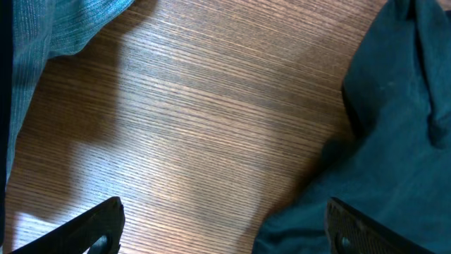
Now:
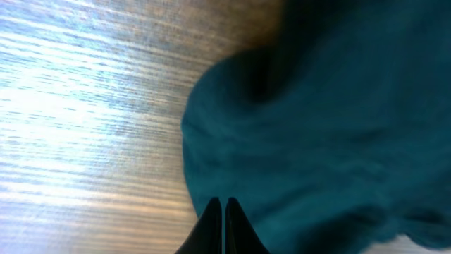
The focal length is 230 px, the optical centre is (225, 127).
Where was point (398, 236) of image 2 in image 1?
out of view
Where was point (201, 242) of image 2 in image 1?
on the gripper
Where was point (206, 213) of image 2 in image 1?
on the gripper
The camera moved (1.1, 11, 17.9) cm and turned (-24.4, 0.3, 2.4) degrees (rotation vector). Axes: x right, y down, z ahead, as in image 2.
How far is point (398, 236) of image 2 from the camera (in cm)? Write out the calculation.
Same point in image 1: out of view, so can't triangulate
Estimated depth ≈ 16.5 cm
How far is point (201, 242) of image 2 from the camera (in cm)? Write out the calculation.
Same point in image 1: it moves with the camera, so can't triangulate
Estimated depth ≈ 6.0 cm
